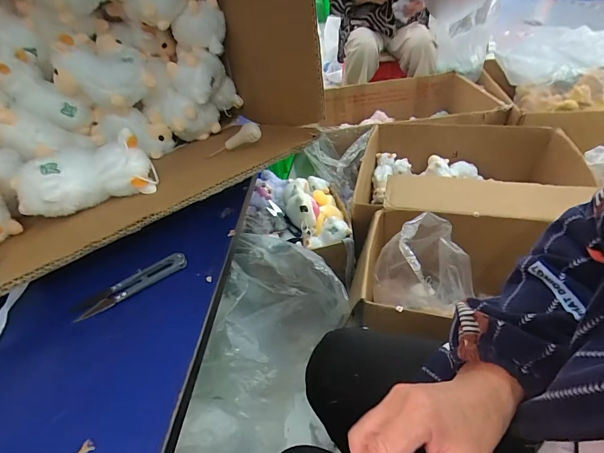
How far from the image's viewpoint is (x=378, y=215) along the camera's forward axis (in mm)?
825

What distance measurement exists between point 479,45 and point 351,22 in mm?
602

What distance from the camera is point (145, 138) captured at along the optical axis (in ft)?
1.675

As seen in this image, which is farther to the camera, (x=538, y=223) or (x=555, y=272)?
(x=538, y=223)

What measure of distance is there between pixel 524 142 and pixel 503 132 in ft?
0.228

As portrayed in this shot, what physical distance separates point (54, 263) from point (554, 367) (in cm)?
40.3

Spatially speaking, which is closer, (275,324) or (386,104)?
(275,324)

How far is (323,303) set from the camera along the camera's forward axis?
0.801 meters

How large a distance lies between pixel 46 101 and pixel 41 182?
0.652 feet

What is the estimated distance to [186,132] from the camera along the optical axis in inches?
20.41

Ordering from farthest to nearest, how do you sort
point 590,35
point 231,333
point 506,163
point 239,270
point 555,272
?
point 590,35 → point 506,163 → point 239,270 → point 231,333 → point 555,272

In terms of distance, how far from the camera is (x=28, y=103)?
45.5 cm

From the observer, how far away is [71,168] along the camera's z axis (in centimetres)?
35.6

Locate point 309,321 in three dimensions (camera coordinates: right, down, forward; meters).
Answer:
(0.017, 0.220, 0.826)

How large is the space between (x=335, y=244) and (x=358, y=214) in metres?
0.089

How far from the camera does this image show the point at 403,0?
5.569ft

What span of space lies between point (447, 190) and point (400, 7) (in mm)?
1254

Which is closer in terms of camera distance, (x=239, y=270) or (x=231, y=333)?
(x=231, y=333)

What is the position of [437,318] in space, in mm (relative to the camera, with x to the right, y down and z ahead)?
(223, 153, 590)

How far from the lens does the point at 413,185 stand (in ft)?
3.032

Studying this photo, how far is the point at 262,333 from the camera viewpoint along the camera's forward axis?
78.1 cm

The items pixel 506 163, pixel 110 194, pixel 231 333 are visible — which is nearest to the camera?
pixel 110 194

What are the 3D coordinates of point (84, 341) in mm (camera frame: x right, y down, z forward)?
(-195, 103, 320)
